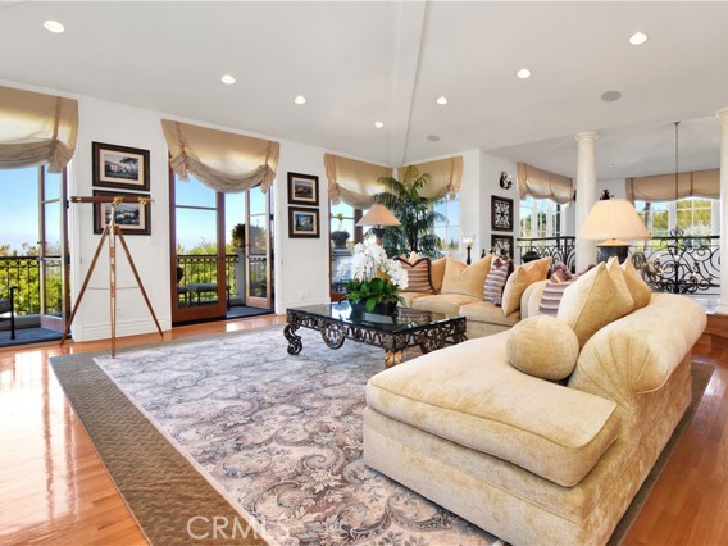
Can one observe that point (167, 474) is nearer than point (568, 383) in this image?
No

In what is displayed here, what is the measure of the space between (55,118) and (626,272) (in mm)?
5635

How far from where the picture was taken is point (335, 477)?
1.82 meters

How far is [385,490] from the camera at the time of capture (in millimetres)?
1713

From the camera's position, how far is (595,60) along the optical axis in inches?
169

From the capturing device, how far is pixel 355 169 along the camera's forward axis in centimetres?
759

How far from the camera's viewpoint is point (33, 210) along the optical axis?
17.8 ft

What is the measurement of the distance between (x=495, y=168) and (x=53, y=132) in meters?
6.50

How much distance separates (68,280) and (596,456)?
222 inches

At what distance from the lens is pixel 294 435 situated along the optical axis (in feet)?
7.40

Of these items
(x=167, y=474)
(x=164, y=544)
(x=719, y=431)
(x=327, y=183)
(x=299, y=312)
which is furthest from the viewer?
(x=327, y=183)

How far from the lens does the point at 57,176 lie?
16.5 feet

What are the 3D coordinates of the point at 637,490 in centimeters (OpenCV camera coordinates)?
(110, 87, 159)

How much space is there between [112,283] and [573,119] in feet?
19.8

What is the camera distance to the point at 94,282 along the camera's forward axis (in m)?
5.01

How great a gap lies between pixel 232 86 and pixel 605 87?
14.8ft

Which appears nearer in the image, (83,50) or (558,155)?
(83,50)

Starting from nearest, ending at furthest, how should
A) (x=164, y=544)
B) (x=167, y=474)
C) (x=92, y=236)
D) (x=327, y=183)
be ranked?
1. (x=164, y=544)
2. (x=167, y=474)
3. (x=92, y=236)
4. (x=327, y=183)

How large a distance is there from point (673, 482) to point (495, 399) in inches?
42.2

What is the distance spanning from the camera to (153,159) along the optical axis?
214 inches

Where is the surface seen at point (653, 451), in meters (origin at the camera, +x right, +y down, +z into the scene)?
(1.27, 0.78, 1.73)

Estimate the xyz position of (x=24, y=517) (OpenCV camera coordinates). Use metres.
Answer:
(-1.30, 0.94, 1.64)

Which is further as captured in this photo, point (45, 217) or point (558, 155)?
point (558, 155)
